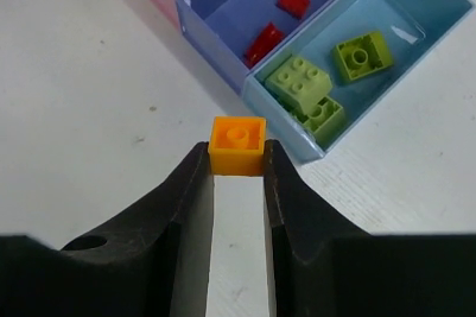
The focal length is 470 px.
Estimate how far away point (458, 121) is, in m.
0.398
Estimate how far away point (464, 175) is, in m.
0.388
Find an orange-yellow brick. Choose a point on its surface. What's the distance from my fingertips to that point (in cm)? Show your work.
Where the fingertips would meet: at (239, 152), depth ≈ 14.9 cm
Orange-yellow brick: at (236, 141), depth ≈ 13.1 cm
Forward = object depth - fingertip depth = 13.1 - 14.9 = -1.8 cm
Right of the fingertips ≈ 0.0 cm
Down from the fingertips ≈ -0.5 cm
Total distance = √(forward² + right² + down²) = √((-1.8)² + 0.0² + (-0.5)²) = 1.9 cm
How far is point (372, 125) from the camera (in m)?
0.390
